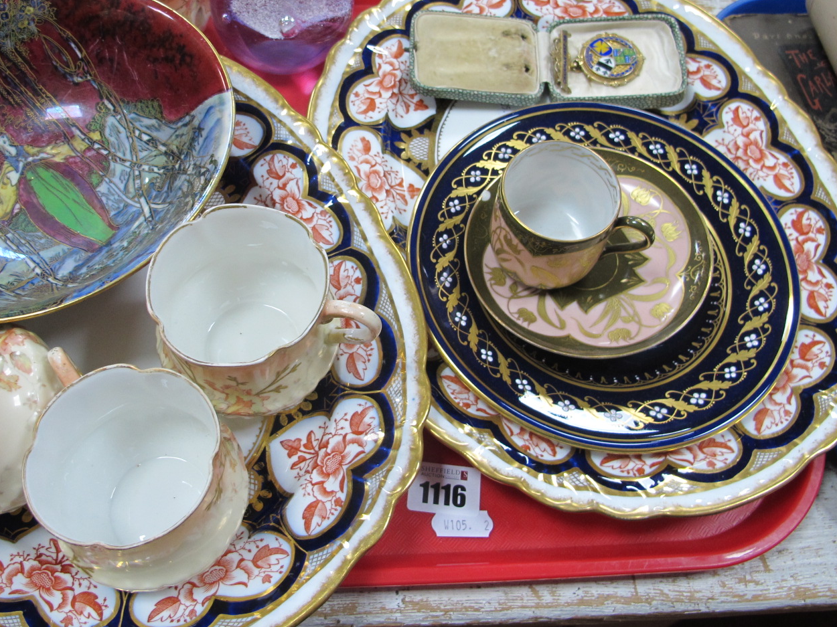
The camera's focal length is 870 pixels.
Planning a pinch grasp on the cobalt blue and gold plate at [648, 376]: how wide is it? (Unit: cm) Just the number.
Answer: 18.4
What's the porcelain cup with floral decoration at [250, 308]'s width? (Unit: cm) Just the number.
Answer: 7.9
Please work out how wide the gold decorated saucer is. (Unit: cm) Just the number.
Answer: 10.9
What's the distance from my viewpoint to the red plastic tray at [509, 510]? (Unit: cm) Just the number.
Answer: 39.2
